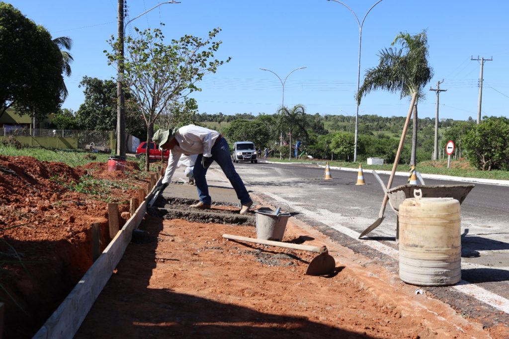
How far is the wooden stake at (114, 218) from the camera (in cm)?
505.1
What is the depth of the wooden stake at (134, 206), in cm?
639.5
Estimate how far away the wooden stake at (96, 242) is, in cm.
408.2
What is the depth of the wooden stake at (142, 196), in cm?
742.2
